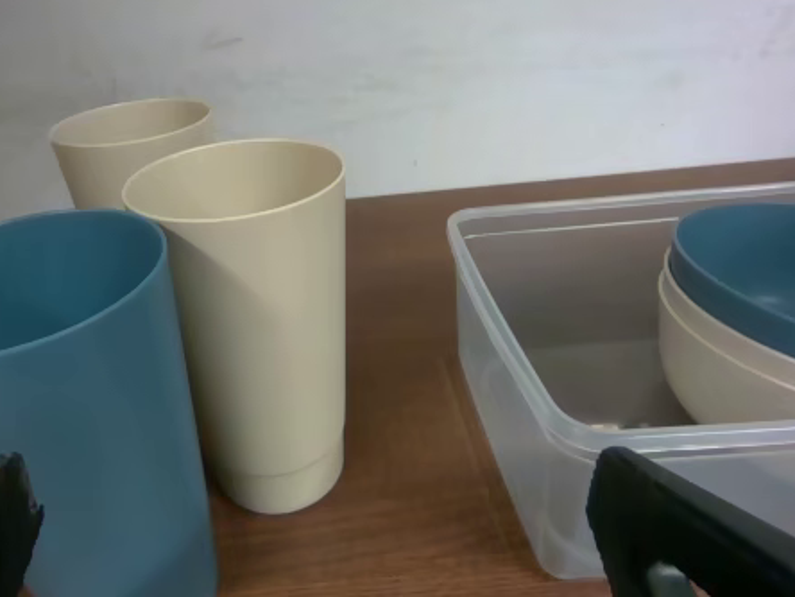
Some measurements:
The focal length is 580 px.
When the blue bowl at (x=779, y=266) and the container at (x=557, y=259) are compared, the object closer to the robot's fingertips is the container.
In image terms, the vertical direction the container at (x=557, y=259) must move to reach the blue cup at (x=20, y=393) is down.
For the blue cup at (x=20, y=393) to get to the blue bowl at (x=779, y=266), it must be dragged across the image to the right.
In terms of distance from the viewer, the container at (x=557, y=259) is, compared with the blue cup at (x=20, y=393), farther.
